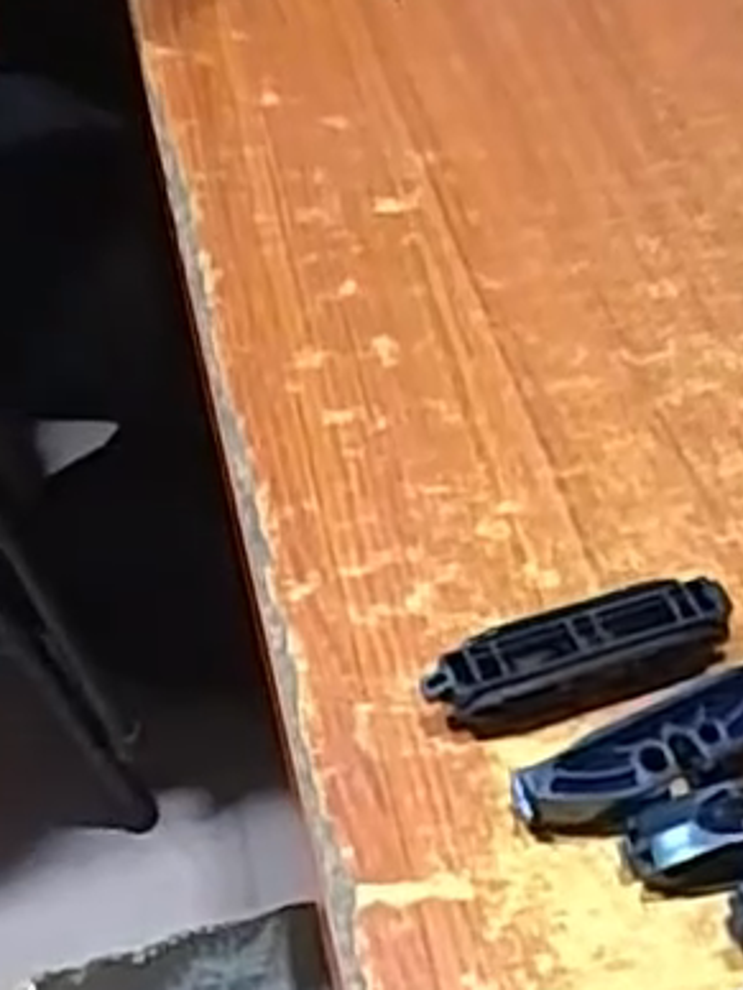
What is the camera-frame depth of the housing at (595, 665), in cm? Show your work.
Edge pixels: (426, 701), (732, 602)
Physical size parallel to the image plane: about 8.0 cm
Size in pixels = sqrt((732 - 426)^2 + (701 - 602)^2) = 322 px
Focal length: about 1560 px
Distance = focal length * physical size / size in pixels = 1560 * 8.0 / 322 = 38.8 cm
